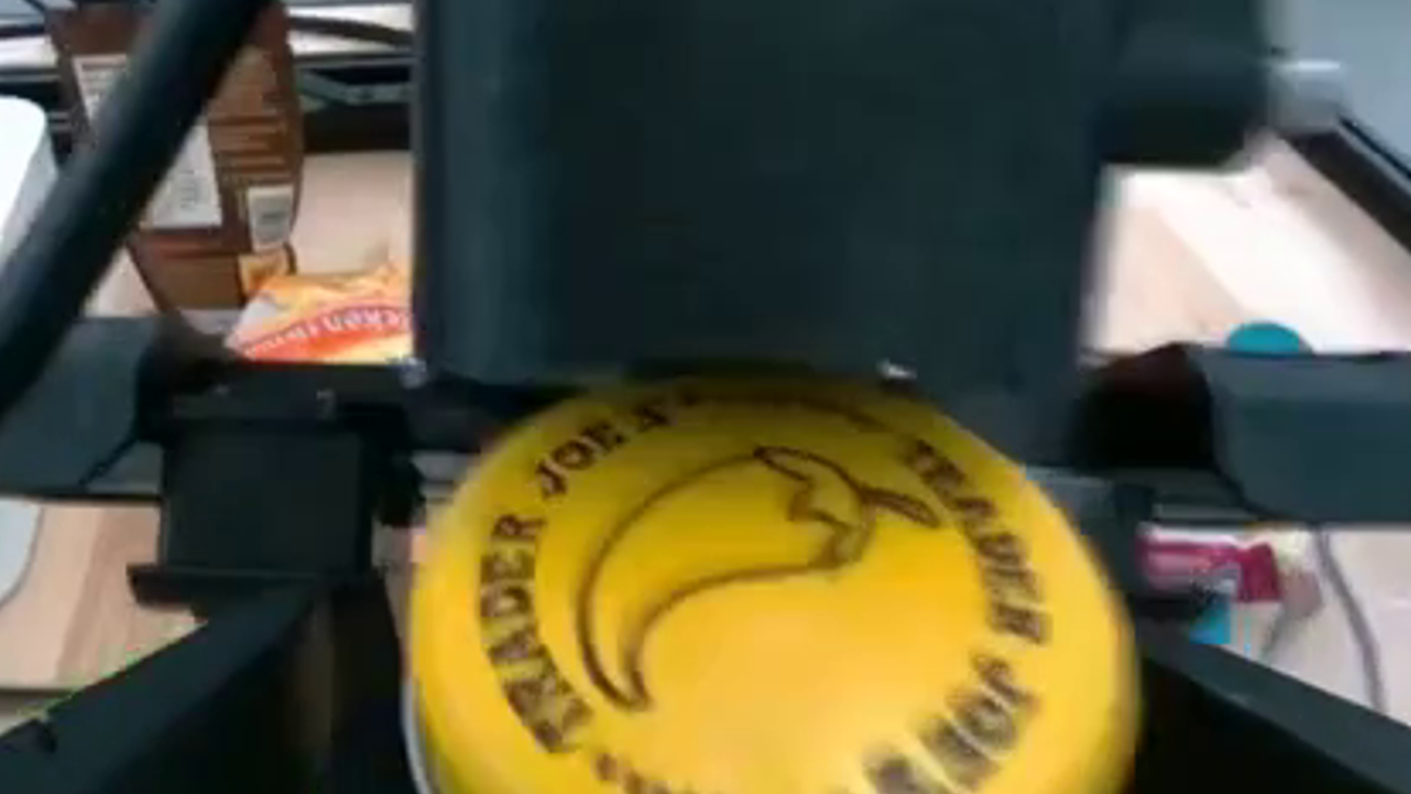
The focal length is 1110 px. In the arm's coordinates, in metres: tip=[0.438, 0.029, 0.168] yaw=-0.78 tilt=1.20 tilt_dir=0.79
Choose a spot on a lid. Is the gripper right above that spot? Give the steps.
Lid: pixel (778, 662)
Where the gripper would land: below the image
Gap right in the image ≈ 0.003 m
Gap up in the image ≈ -0.023 m, after correcting for the viewing angle (in raw pixels, the point is above the landing spot)
Image right, in the arm's axes = (cos(yaw), sin(yaw)) = (cos(-0.78), sin(-0.78)) = (0.711, -0.703)
Image up, in the arm's axes = (-sin(yaw), cos(yaw)) = (0.703, 0.711)
Move = gap right · image right + gap up · image up = 0.003 · (0.711, -0.703) + (-0.023) · (0.703, 0.711) = (-0.014, -0.018) m
Target = tip + move = (0.438, 0.029) + (-0.014, -0.018) = (0.424, 0.011) m
Distance to move = √((-0.014)² + (-0.018)²) = 0.023 m
Lined up (within 0.02 m)? 0.023 ≥ 0.02, so no
